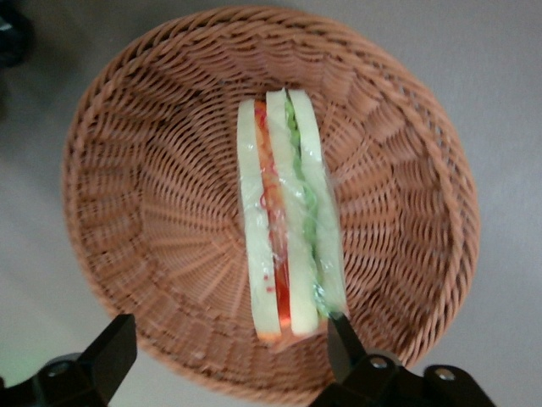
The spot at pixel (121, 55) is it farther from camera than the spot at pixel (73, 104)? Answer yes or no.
No.

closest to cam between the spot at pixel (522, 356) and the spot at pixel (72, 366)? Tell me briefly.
The spot at pixel (72, 366).

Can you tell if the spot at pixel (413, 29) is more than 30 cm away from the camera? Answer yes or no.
No.

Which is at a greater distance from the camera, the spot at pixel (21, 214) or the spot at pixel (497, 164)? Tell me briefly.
The spot at pixel (21, 214) is further.

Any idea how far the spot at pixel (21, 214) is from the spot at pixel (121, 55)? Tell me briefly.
That's roughly 23.6 cm.

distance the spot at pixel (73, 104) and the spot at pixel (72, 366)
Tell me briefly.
Around 24.9 cm.

